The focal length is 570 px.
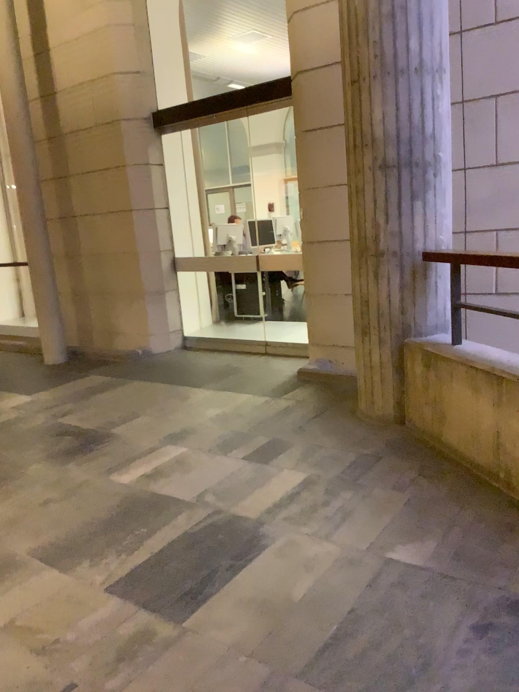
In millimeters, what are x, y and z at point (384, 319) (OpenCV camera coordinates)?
(662, -102, 3031)

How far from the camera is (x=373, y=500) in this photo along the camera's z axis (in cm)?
235

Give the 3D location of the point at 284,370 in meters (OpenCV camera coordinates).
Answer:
(0.20, 0.25, 4.55)

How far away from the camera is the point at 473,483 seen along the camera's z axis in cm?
241

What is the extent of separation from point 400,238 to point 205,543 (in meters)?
1.75

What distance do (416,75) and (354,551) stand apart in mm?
2213

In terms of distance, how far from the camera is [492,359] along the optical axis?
7.89 feet

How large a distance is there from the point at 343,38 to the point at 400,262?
116 centimetres

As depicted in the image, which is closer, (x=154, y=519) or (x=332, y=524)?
(x=332, y=524)

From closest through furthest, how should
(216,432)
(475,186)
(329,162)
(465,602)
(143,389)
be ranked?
1. (465,602)
2. (216,432)
3. (475,186)
4. (329,162)
5. (143,389)

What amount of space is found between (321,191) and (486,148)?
1174mm

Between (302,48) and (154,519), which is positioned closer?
(154,519)

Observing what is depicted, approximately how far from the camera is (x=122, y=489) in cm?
268

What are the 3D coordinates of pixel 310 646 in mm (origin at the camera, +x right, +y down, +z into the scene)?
(145, 846, 1581)

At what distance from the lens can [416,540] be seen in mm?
2033

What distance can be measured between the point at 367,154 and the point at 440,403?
1295 mm

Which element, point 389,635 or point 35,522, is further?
point 35,522

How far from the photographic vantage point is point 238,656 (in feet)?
5.13

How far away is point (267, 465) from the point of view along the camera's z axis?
281cm

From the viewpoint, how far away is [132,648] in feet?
5.34

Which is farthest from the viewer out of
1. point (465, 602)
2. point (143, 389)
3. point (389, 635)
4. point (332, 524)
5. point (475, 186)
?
point (143, 389)

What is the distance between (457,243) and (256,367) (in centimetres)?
185

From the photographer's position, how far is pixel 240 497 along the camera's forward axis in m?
2.49
